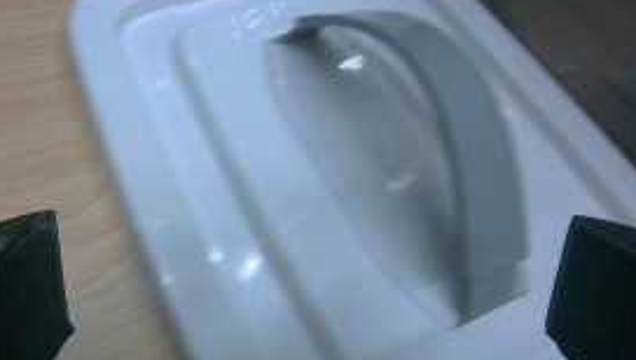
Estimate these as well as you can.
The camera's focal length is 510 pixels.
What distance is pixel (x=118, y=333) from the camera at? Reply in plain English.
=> Measured from the camera, pixel (x=118, y=333) is 140mm away.
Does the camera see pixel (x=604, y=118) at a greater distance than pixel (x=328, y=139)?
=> yes
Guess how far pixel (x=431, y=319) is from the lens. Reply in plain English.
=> The camera depth at pixel (x=431, y=319) is 162mm.
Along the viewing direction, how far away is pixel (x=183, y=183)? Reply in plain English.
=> Pixel (x=183, y=183) has a depth from the camera of 172mm.
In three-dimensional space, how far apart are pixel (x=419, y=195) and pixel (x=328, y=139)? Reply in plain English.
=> The distance from pixel (x=419, y=195) to pixel (x=328, y=139) is 39mm.
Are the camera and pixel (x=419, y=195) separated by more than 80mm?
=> yes
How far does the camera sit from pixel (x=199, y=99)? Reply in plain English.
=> By my estimate, pixel (x=199, y=99) is 192mm from the camera.
